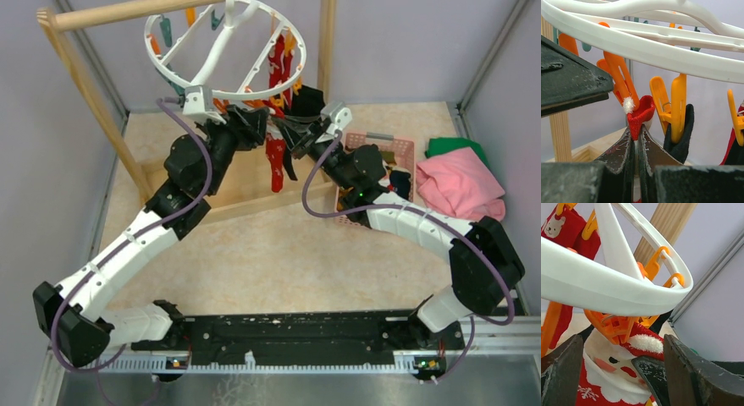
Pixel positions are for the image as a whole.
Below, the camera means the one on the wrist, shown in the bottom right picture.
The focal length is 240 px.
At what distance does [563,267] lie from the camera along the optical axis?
8.0 cm

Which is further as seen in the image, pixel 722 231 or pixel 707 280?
pixel 707 280

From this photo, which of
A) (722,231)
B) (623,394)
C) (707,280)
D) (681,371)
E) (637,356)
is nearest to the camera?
(681,371)

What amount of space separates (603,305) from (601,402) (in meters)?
0.146

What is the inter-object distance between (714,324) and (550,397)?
2.849 ft

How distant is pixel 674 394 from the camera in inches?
4.63

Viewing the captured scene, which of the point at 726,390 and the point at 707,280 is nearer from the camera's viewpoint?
the point at 726,390

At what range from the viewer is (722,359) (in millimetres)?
864

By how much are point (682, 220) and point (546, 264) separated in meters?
0.269

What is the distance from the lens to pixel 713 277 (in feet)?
2.970

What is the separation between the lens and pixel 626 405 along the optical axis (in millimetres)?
209

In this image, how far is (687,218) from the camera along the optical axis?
317mm

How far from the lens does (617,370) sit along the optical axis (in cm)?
19.7

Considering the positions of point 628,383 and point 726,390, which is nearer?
point 726,390

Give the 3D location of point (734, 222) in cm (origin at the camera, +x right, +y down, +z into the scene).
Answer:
(29.1, -25.9, 77.6)

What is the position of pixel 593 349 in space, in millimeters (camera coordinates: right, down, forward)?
(-43, 39, 201)

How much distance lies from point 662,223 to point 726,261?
0.601 meters

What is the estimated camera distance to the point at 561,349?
11.3 cm

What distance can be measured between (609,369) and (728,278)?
76.3cm

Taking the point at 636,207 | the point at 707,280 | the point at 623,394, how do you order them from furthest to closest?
1. the point at 707,280
2. the point at 636,207
3. the point at 623,394

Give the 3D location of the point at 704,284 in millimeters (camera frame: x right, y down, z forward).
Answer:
(233, -76, 920)

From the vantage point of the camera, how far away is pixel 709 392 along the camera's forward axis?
0.072 metres

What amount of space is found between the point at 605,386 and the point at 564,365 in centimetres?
11.8
